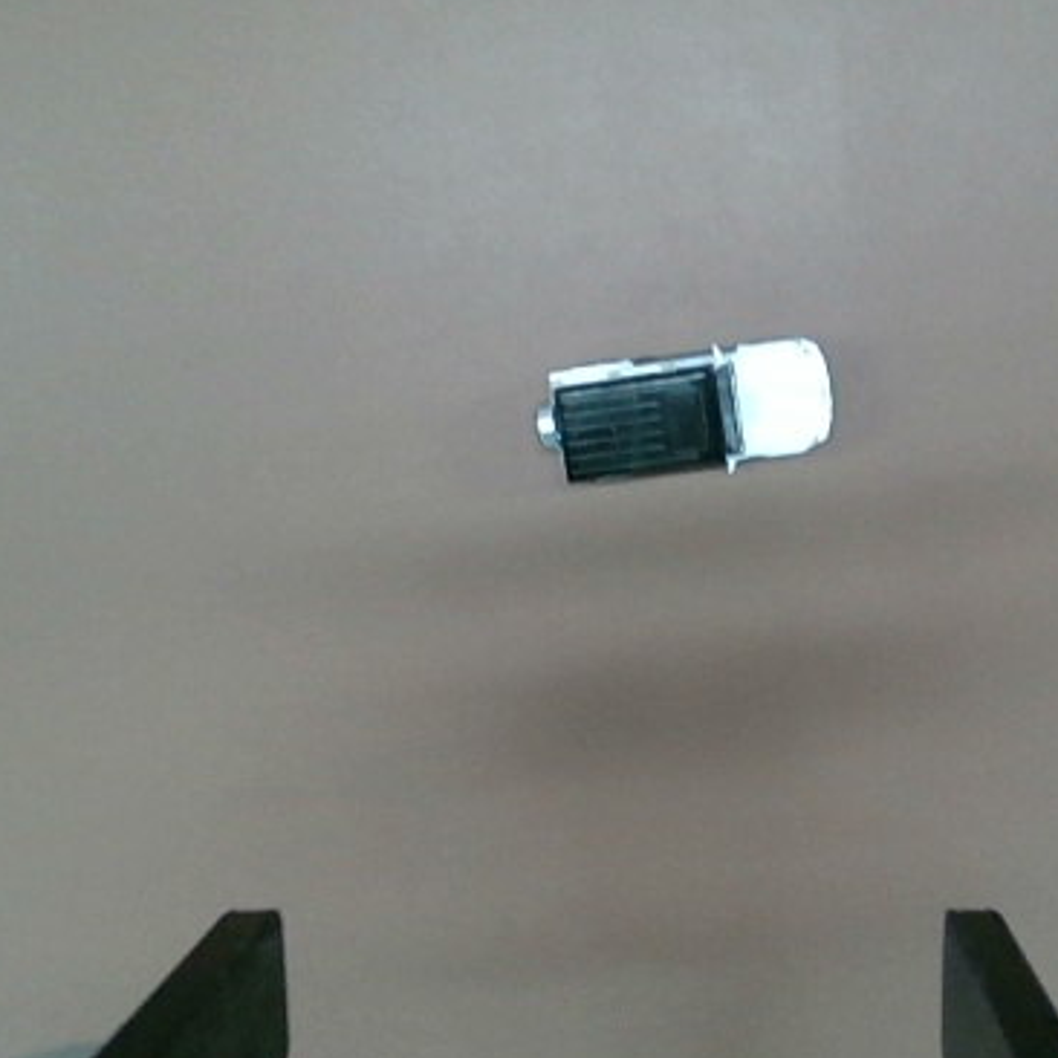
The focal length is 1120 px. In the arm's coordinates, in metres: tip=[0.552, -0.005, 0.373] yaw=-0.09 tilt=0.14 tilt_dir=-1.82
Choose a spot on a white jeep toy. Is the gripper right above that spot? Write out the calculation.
White jeep toy: at (686, 411)
Going straight down, the gripper lands at: (681, 476)
Gap right in the picture ≈ 0.002 m
Gap up in the picture ≈ 0.030 m
Picture right, in the arm's axes = (cos(yaw), sin(yaw)) = (cos(-0.09), sin(-0.09)) = (0.996, -0.090)
Picture up, in the arm's axes = (-sin(yaw), cos(yaw)) = (0.090, 0.996)
Move = gap right × picture right + gap up × picture up = 0.002 × (0.996, -0.090) + 0.030 × (0.090, 0.996) = (0.005, 0.030) m
New position = tip + move = (0.552, -0.005) + (0.005, 0.030) = (0.557, 0.025) m
Distance to move = √(0.005² + 0.030²) = 0.030 m
Lined up (within 0.02 m)? 0.030 ≥ 0.02, so no
